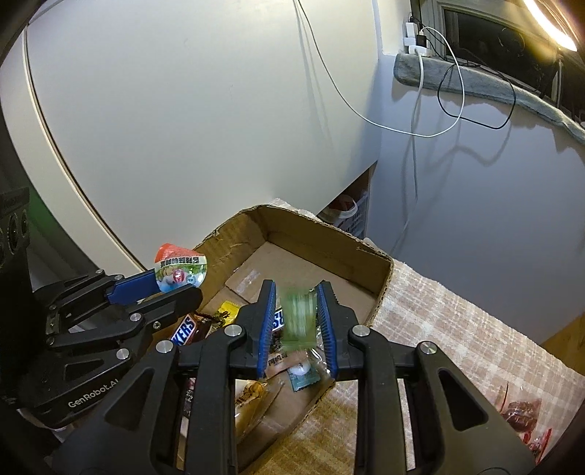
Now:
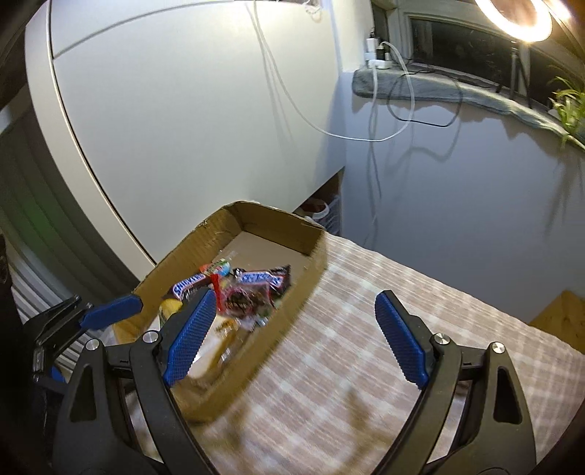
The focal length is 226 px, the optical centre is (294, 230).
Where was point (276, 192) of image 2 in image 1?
[304, 187]
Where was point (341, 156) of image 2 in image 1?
[376, 148]
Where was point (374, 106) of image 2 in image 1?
[419, 96]
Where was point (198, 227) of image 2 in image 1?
[207, 239]
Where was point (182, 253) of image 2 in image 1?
hidden
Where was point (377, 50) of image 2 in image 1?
[417, 36]
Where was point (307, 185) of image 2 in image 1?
[339, 180]
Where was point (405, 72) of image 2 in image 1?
[455, 62]
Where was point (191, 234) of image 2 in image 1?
[197, 248]
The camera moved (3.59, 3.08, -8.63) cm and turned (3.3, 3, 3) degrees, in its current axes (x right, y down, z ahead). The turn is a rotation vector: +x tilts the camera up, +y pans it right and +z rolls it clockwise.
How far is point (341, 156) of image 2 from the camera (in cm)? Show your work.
Same point in image 1: (376, 148)
Lens distortion: too large to triangulate
Estimated depth ≈ 69.0 cm
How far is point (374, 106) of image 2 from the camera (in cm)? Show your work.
Same point in image 1: (419, 96)
Lens distortion: too large to triangulate
Estimated depth ≈ 52.3 cm
